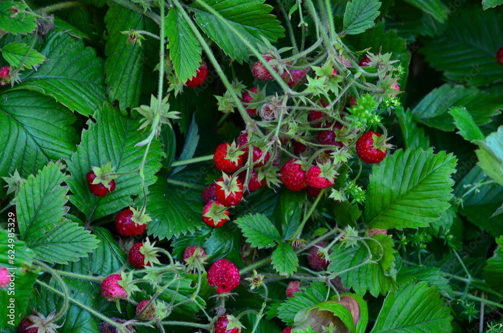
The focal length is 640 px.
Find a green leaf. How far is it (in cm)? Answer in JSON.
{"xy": [121, 157], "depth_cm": 26.5}
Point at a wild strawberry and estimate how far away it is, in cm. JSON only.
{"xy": [224, 276], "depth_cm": 25.8}
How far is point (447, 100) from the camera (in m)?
0.324
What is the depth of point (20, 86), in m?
0.256
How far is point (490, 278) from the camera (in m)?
0.288
